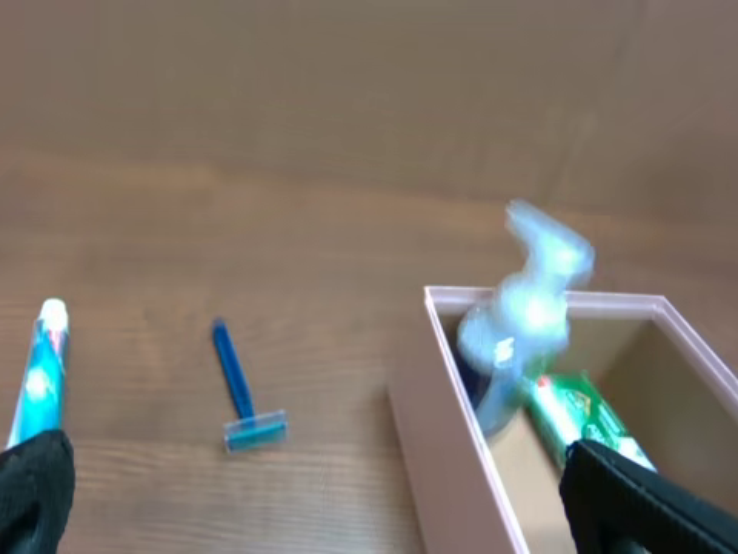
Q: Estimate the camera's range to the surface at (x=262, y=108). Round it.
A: About 56 cm.
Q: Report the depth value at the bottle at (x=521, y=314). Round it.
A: About 30 cm.
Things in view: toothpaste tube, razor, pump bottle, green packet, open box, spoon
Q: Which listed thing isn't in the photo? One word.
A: Spoon
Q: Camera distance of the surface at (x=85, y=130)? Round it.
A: About 54 cm.
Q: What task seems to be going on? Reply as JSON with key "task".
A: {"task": "packing toiletries into a box"}
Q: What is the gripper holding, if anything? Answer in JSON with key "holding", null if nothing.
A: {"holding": null}
